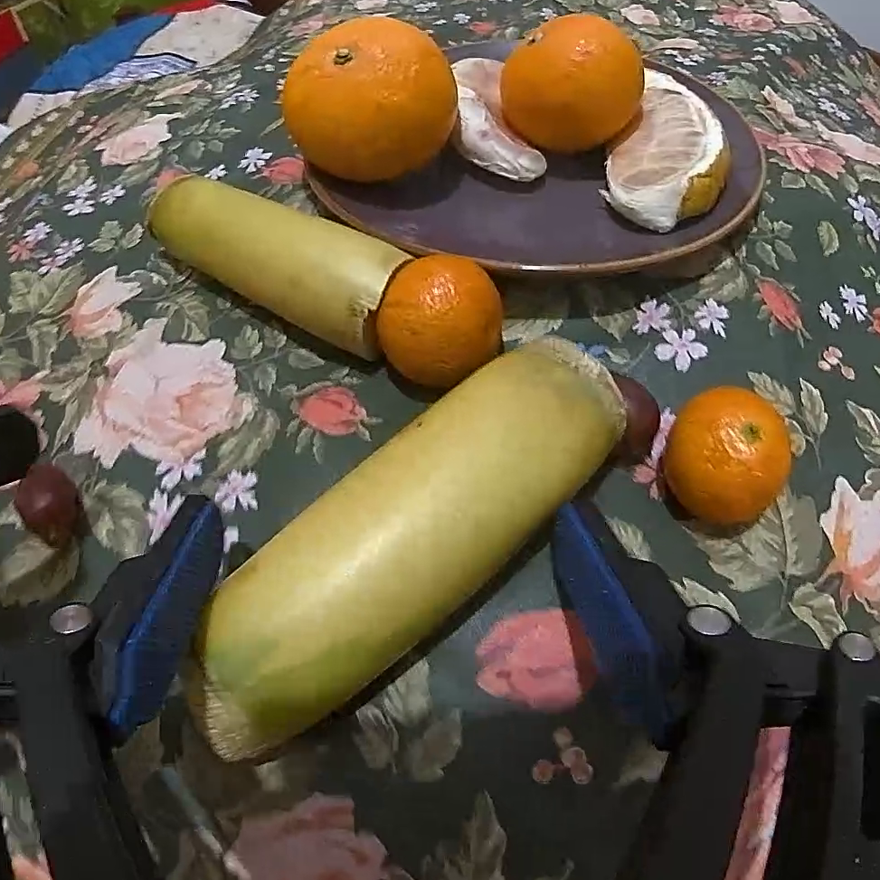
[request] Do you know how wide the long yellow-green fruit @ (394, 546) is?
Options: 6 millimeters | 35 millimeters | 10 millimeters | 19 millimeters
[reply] 35 millimeters
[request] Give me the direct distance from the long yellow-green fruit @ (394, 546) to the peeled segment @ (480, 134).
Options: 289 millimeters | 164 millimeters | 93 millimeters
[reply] 164 millimeters
